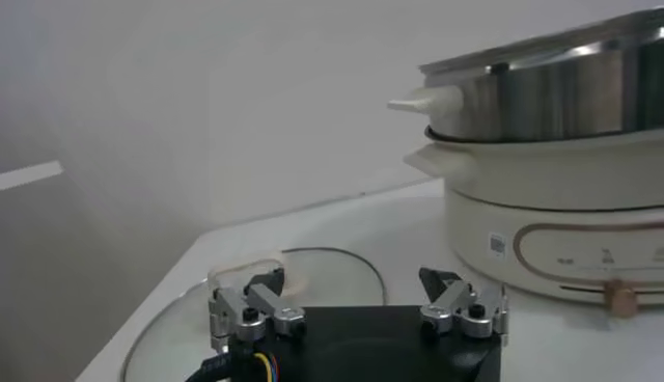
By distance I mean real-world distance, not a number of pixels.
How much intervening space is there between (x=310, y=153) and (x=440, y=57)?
0.981 ft

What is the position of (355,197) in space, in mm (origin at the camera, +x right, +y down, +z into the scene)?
(41, 7, 703)

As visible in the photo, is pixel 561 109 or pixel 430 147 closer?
pixel 561 109

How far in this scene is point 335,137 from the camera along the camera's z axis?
66.5 centimetres

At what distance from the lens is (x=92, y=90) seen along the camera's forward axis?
0.623 meters

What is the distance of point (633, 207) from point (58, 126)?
0.851m

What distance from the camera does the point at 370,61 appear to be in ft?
2.037

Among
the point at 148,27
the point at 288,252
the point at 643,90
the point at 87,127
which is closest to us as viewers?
the point at 643,90

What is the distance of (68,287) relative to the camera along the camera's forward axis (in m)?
0.751

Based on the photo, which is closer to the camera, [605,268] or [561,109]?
[561,109]

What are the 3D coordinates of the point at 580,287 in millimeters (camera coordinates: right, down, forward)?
(194, 73, 266)

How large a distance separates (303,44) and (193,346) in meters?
0.505

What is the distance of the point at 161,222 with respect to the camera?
712 millimetres

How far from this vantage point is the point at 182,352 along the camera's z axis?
1.160ft

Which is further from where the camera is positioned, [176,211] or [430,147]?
[176,211]

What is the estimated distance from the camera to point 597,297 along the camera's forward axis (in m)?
0.265

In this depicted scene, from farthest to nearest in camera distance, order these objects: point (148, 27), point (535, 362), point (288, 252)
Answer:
point (148, 27) → point (288, 252) → point (535, 362)

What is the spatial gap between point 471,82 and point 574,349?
0.218 meters

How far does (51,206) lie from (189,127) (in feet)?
1.118

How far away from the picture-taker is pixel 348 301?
14.61 inches

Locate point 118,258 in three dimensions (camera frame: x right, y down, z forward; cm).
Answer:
(-47.1, 14.1, 73.6)

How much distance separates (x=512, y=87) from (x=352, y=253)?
288mm

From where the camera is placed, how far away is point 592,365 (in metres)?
0.235
